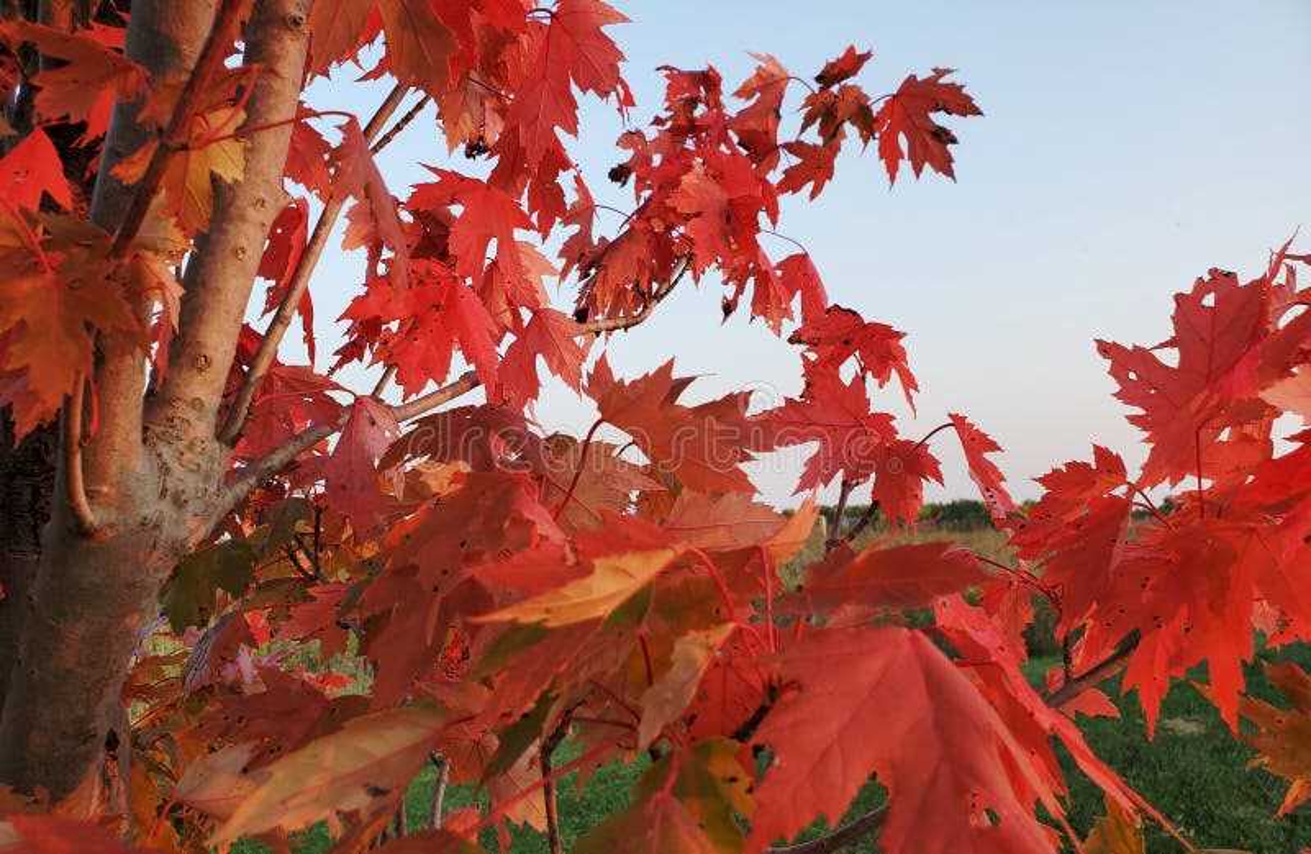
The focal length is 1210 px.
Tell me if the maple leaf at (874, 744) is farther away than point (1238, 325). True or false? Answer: false
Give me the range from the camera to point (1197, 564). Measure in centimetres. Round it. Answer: 57 centimetres from the camera.
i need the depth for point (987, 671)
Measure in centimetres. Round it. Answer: I'd estimate 48 centimetres.
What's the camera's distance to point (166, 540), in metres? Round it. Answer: Roughly 0.61 metres.
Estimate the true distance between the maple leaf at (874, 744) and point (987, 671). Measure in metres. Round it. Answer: It comes to 0.10 metres.
